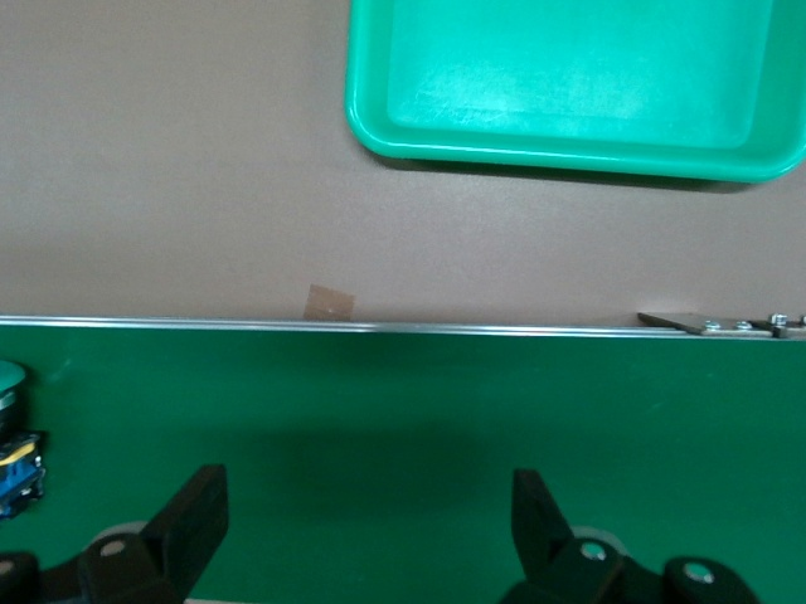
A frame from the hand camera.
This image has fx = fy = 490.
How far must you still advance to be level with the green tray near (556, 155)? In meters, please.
0.113 m

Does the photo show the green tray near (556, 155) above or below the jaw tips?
above

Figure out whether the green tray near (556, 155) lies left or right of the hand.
right

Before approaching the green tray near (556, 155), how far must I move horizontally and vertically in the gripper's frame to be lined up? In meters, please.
right: 0.093 m, up: 0.128 m

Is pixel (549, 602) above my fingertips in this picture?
no

